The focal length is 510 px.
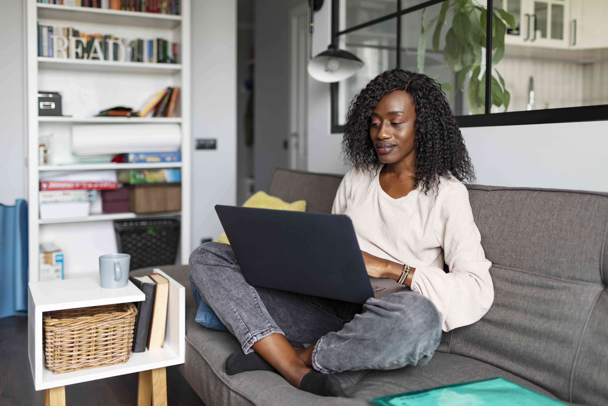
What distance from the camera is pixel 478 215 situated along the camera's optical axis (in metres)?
1.49

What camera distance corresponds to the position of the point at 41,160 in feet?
9.32

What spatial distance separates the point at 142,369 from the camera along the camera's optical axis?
1.47 metres

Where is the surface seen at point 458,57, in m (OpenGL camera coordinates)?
(0.65, 0.61, -2.15)

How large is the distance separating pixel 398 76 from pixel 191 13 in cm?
217

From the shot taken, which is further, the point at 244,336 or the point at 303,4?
the point at 303,4

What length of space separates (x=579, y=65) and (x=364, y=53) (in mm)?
1417

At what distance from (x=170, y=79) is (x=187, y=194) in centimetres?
79

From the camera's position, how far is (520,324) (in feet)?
4.24

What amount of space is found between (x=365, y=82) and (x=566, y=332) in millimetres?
2008

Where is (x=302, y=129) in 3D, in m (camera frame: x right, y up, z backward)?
(-0.01, 0.69, -4.77)

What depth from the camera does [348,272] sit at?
1200 mm

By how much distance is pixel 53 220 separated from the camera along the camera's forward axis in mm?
2832

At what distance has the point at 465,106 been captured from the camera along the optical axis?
210 cm

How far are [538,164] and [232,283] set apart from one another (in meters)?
1.05

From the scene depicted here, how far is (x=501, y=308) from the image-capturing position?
1352mm

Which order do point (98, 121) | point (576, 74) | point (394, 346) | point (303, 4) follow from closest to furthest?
1. point (394, 346)
2. point (576, 74)
3. point (98, 121)
4. point (303, 4)

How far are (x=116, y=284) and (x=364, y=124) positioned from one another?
960mm

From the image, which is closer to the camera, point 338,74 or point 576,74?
point 576,74

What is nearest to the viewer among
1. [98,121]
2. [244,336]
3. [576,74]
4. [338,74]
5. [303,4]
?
[244,336]

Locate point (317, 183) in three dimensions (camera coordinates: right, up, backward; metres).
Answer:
(0.06, 0.09, -2.28)

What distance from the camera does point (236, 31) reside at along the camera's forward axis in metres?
4.68

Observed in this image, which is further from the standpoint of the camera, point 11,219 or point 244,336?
point 11,219
